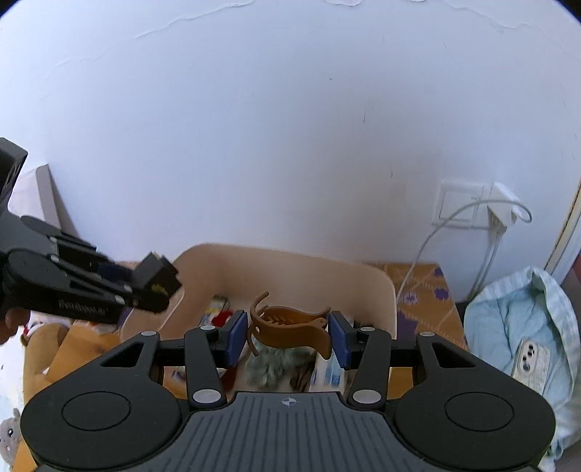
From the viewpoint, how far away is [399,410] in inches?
1.70

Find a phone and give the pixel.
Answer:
(530, 358)

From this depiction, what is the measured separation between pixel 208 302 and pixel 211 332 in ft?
0.957

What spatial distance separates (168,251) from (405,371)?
1.806 feet

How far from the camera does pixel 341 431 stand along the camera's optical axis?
0.129 feet

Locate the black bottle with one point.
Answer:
[158, 281]

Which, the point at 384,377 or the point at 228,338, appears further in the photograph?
the point at 228,338

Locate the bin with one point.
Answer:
(291, 261)

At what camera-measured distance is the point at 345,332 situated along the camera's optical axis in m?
0.096

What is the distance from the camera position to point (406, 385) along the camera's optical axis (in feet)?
0.798

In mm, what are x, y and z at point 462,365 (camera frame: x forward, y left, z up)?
(57, -66, -46)

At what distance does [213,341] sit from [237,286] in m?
0.269

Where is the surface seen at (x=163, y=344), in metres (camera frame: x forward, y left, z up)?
(0.080, 0.055, -0.043)

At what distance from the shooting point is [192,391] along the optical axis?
52mm

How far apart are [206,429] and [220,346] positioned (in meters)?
0.049

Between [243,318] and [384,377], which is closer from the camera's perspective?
[384,377]

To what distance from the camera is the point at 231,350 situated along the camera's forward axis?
8.8 centimetres

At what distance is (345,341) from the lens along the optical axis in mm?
90

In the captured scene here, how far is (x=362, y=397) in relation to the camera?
51 millimetres
